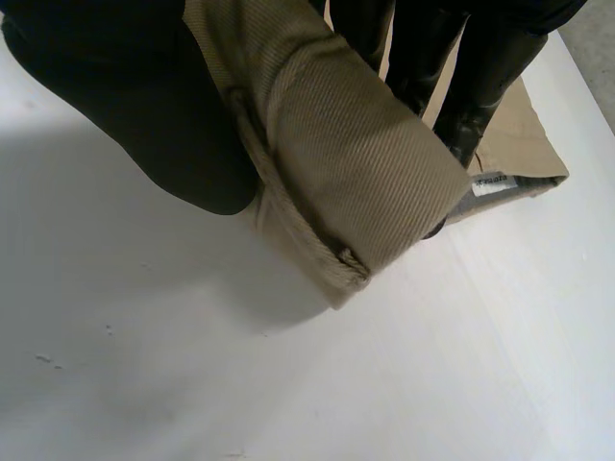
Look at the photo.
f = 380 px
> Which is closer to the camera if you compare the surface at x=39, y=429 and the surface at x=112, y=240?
the surface at x=39, y=429
